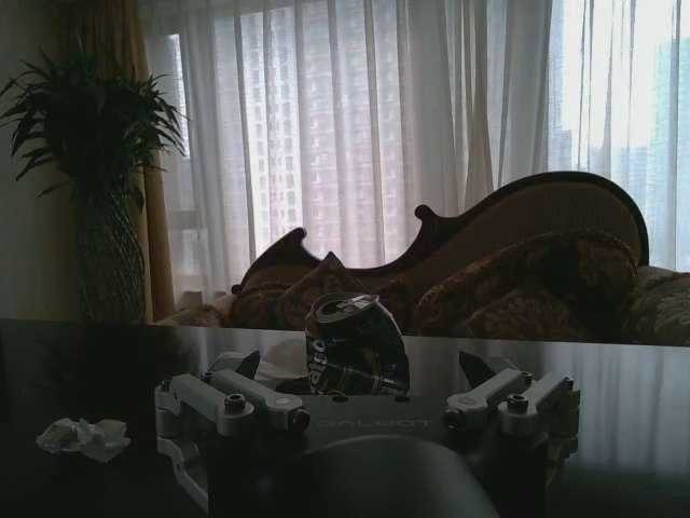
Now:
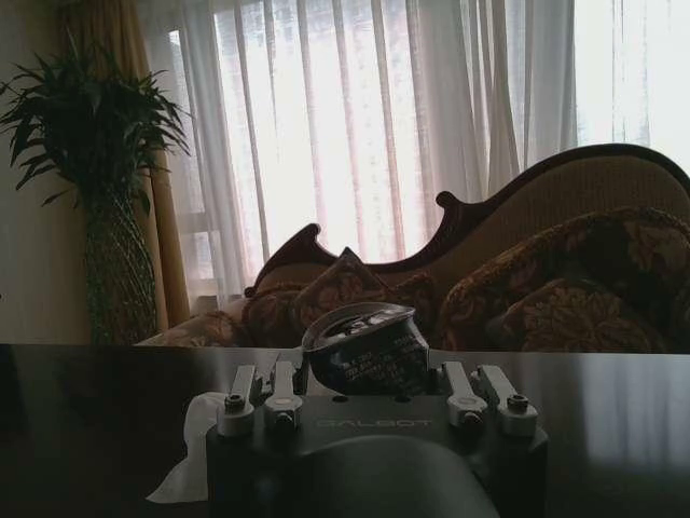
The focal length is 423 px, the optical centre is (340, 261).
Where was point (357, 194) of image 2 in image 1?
[342, 202]
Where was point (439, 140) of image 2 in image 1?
[421, 156]
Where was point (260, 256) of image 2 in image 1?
[246, 255]
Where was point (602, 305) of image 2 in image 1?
[552, 315]
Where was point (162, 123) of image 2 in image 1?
[160, 124]
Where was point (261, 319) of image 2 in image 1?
[247, 315]
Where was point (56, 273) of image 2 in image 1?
[45, 262]
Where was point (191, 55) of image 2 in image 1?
[190, 59]
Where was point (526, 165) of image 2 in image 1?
[500, 185]
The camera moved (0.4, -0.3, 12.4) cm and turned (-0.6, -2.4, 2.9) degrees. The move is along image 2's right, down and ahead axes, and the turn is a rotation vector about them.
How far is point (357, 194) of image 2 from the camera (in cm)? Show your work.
Match in image 1: (342, 202)
Lens distortion: small
With the camera's turn undone = (342, 202) rotated by (0.6, 2.4, -2.9) degrees = (357, 197)
Parallax in y = 197 - 194 = 3 px, too small to triangulate
Depth ≈ 229.2 cm
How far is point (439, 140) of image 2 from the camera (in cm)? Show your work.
Match in image 1: (421, 156)
Lens distortion: small
With the camera's turn undone = (421, 156) rotated by (0.6, 2.4, -2.9) degrees = (434, 146)
Parallax in y = 146 - 140 = 6 px, too small to triangulate
Depth ≈ 212.4 cm
